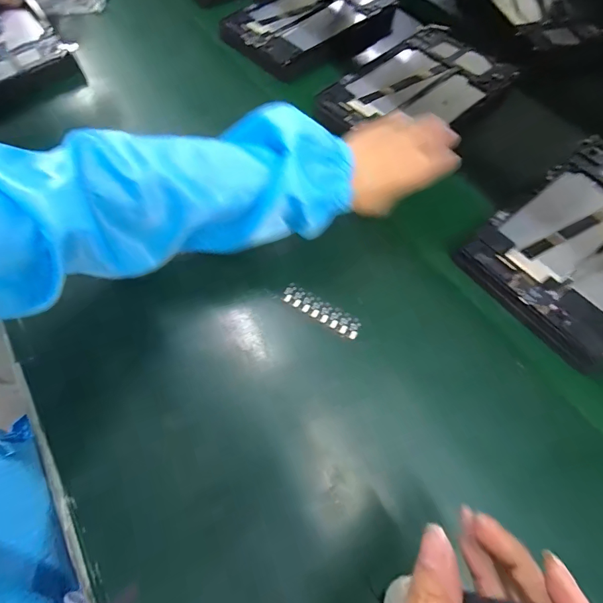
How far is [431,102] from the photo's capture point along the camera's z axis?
0.455 metres

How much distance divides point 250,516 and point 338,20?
66.7 centimetres

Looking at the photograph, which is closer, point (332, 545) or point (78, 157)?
point (78, 157)

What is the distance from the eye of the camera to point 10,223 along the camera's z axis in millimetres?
220

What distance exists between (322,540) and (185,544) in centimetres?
15.2

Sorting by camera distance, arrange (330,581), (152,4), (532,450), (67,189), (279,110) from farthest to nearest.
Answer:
1. (152,4)
2. (330,581)
3. (532,450)
4. (279,110)
5. (67,189)

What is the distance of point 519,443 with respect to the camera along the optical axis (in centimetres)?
34.8

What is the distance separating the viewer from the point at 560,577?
0.577 feet

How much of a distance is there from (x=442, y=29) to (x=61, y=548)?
2.439 ft

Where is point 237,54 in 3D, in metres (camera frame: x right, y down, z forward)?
(-0.092, -0.354, 0.501)

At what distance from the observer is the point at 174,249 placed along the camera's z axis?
1.028ft

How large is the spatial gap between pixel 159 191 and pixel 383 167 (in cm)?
18.4

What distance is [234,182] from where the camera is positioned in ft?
0.920

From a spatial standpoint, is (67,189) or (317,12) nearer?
(67,189)

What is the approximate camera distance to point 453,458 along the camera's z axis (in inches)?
14.60

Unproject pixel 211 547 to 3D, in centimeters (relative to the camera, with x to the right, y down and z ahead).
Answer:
(-9.9, 26.2, 43.0)

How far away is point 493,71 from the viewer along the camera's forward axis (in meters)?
0.478

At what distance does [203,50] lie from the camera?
517 mm

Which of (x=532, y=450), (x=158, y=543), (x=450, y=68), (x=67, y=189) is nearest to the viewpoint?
(x=67, y=189)

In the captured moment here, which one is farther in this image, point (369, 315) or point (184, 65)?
point (184, 65)

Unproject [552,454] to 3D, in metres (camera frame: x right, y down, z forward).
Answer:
(0.206, 0.123, 0.333)

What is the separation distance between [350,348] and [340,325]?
83mm

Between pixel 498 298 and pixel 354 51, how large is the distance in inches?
16.82
